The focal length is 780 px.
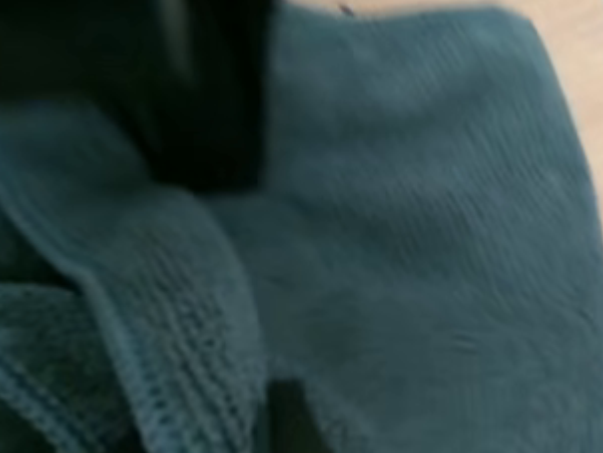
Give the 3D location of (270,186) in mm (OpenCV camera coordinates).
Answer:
(-7, -9, 177)

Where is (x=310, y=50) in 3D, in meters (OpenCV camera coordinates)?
(0.002, -0.045, 0.195)

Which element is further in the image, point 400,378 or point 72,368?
point 400,378

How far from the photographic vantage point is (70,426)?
13.2 cm

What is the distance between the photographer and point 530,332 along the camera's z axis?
0.179m

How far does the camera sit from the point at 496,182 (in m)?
0.190

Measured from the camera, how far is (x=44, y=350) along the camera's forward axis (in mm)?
137

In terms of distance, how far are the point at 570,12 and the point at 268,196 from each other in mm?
166

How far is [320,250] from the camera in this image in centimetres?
17.6

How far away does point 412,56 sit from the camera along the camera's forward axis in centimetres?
20.0

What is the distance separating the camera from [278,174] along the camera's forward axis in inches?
7.02

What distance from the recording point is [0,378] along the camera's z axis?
13.3 cm

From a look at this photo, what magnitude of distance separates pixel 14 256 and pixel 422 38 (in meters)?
0.117

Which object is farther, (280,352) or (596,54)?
(596,54)

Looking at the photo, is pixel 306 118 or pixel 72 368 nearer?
pixel 72 368

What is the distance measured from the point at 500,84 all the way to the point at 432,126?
2.6 cm

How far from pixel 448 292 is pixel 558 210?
0.039m

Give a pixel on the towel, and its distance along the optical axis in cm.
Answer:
(462, 236), 18.3 cm
